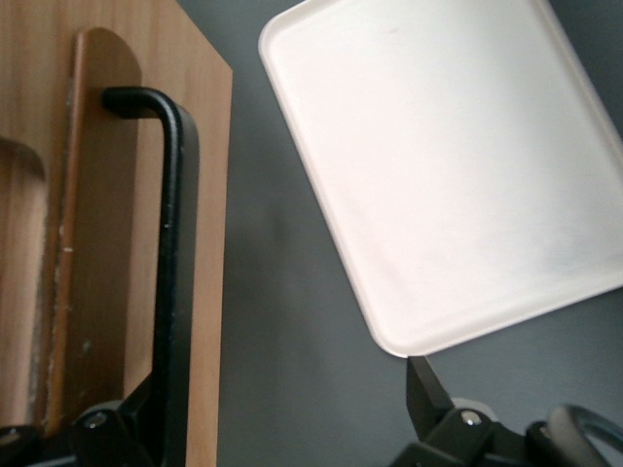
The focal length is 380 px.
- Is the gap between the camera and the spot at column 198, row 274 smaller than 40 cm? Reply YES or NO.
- YES.
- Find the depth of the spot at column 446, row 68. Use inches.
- 14.7 in.
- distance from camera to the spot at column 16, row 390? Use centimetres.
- 10.7 cm.
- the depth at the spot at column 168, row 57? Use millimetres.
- 172 mm.
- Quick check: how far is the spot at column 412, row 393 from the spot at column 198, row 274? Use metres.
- 0.117 m.
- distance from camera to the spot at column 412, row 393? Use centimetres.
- 12.7 cm.
